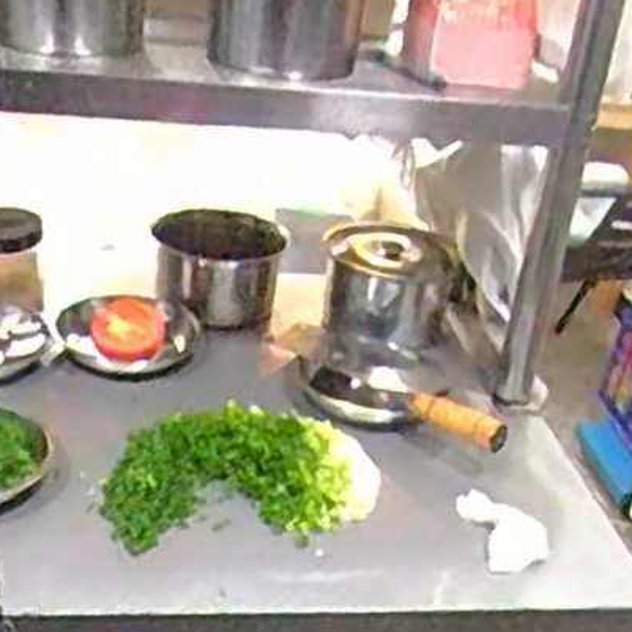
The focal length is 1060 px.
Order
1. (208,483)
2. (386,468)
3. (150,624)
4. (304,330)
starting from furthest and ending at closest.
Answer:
1. (304,330)
2. (386,468)
3. (208,483)
4. (150,624)

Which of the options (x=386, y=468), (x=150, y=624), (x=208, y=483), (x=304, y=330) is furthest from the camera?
(x=304, y=330)

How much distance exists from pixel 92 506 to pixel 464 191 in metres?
0.536

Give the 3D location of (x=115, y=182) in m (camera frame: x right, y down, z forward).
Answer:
(-0.322, -0.215, 1.712)

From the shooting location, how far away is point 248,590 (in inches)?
30.19

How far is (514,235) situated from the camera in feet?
3.522

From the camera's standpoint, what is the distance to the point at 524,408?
1039 millimetres

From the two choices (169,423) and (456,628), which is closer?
(456,628)

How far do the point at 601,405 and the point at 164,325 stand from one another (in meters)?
1.815

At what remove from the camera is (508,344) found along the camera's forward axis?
1085 mm

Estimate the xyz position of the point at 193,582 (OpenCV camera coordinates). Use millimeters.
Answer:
(-91, 197, 776)

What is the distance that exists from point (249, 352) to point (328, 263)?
0.146 meters

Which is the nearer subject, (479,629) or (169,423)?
(479,629)

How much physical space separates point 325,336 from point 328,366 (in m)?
0.044

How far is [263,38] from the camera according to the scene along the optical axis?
0.932 meters

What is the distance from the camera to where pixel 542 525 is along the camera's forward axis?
0.881m

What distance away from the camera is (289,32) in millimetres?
931

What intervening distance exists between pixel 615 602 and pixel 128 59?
62.4cm

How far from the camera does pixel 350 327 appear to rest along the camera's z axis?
1.099 metres

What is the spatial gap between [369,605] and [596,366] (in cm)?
210.4

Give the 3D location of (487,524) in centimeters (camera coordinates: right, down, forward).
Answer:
(13.9, 16.8, 85.5)

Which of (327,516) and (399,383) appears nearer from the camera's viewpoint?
(327,516)

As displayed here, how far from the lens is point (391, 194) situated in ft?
5.164
